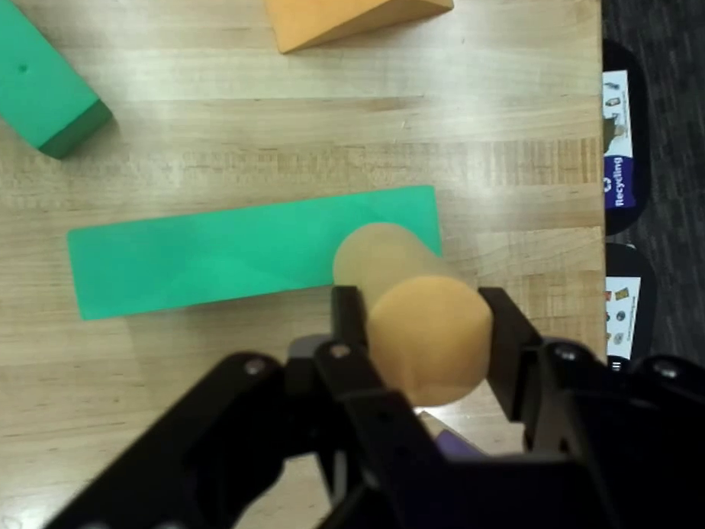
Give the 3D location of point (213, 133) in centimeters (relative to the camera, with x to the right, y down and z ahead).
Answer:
(-7.4, -6.9, 29.3)

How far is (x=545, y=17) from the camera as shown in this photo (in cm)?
33.1

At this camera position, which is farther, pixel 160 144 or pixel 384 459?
pixel 160 144

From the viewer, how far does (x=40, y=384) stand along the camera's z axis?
28.1cm

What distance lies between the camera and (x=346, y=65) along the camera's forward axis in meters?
0.307

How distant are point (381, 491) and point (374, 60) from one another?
0.894 ft

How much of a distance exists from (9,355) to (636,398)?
284 millimetres

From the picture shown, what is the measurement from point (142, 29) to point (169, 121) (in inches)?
1.89

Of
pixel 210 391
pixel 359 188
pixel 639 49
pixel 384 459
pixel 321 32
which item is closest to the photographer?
pixel 384 459

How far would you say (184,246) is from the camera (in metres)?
0.219

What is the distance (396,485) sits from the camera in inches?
3.08

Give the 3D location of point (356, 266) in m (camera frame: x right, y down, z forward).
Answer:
(0.001, 0.001, 0.191)

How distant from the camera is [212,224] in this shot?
0.221m

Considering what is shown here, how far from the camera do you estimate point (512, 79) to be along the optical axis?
1.082 ft

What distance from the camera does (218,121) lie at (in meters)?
0.294

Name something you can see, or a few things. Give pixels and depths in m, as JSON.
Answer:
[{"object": "label", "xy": [618, 182], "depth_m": 0.878}, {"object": "black bin", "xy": [639, 142], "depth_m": 0.880}]

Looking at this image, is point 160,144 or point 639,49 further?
point 639,49

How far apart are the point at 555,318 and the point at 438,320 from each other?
0.717ft
